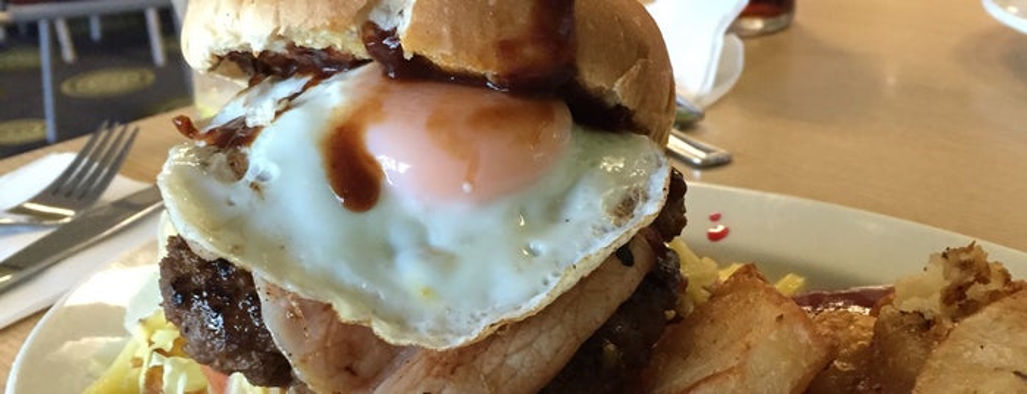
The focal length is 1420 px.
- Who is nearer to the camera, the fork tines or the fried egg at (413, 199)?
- The fried egg.
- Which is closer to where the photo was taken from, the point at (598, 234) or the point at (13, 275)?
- The point at (598, 234).
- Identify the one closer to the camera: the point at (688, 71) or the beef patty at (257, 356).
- The beef patty at (257, 356).
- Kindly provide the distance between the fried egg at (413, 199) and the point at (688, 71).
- 0.317 meters.
